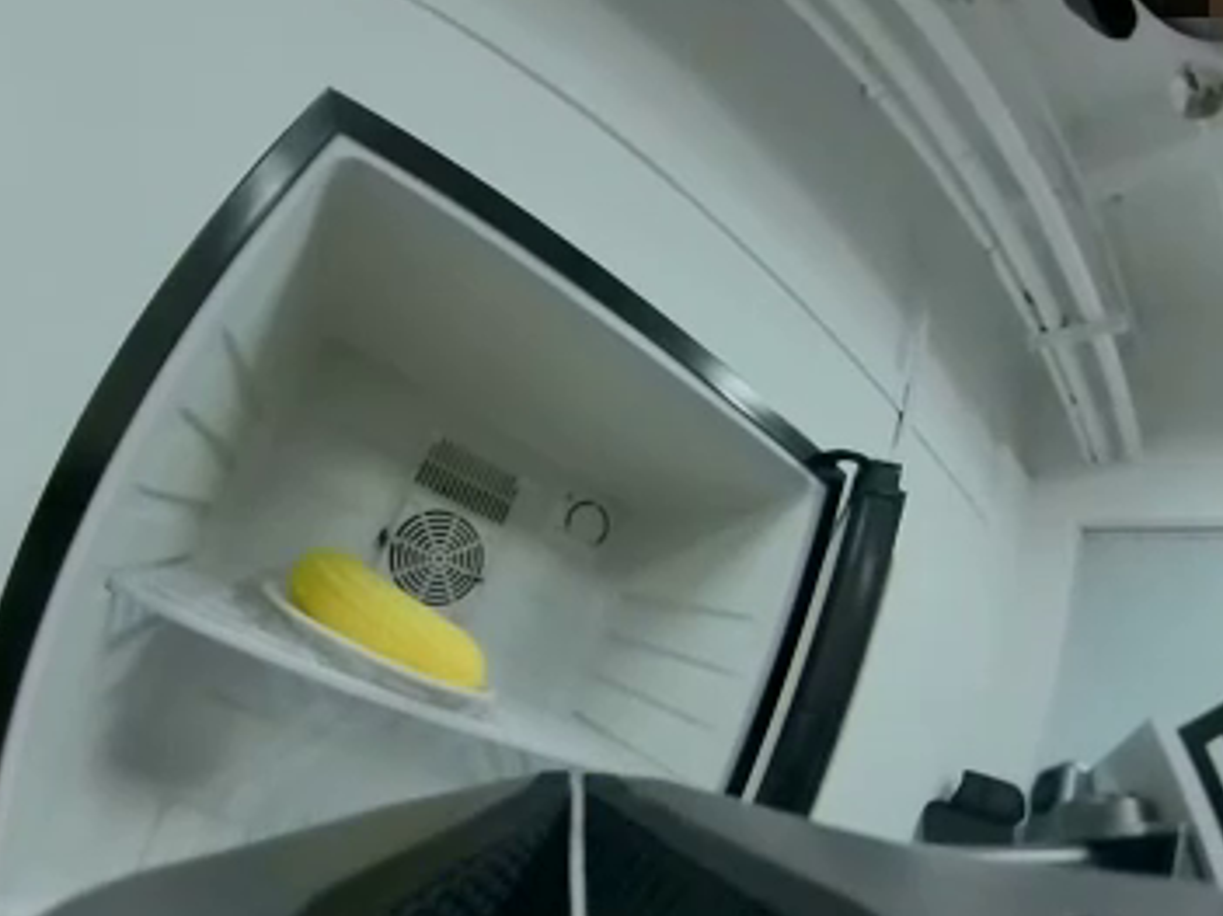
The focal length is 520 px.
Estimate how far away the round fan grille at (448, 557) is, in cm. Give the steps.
Physical span ~ 8.0 cm
Edges: (388, 557), (482, 557)
Span in the image = 482 - 388 = 94 px
Distance from the camera = focal length * physical span / span in the image = 520 * 8.0 / 94 = 44.3 cm
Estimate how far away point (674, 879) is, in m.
0.076
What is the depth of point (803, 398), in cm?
118.0
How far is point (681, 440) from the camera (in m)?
0.370
